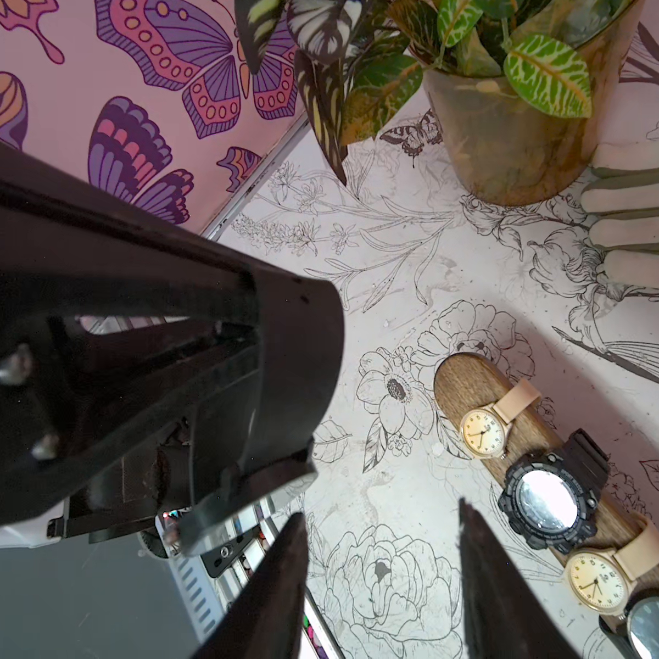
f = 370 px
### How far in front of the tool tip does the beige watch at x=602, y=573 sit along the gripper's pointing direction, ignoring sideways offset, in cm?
6.9 cm

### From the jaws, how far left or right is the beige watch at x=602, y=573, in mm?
right by 125 mm

